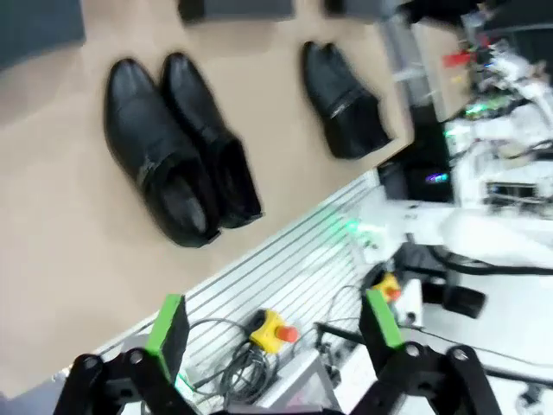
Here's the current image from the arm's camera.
**Question:** Which is more close to camera, the yellow button box near [270, 328] or the spot at pixel [502, 126]?
**Answer:** yellow button box near [270, 328]

**Question:** How much farther from the viewer is the spot at pixel [242, 91] than the spot at pixel [63, 201] in cm? Just the number.
**Answer:** 18.2

**Question:** What's the distance to the spot at pixel [224, 213] from the camera position in cm? Just the number.
**Answer:** 39.9

**Question:** dist the yellow button box near [270, 328] to the spot at pixel [242, 91] in cm? Just the number.
**Answer:** 49.4

**Question:** In terms of distance from the camera, does the spot at pixel [424, 140] exceed the spot at pixel [289, 145]?
**Answer:** yes

**Question:** Could you work out the distance between the spot at pixel [424, 140] and the spot at pixel [502, 126] in cm? Just the number.
**Answer:** 49.3

**Question:** The spot at pixel [204, 233] is less than 30 cm from camera, true?
**Answer:** no

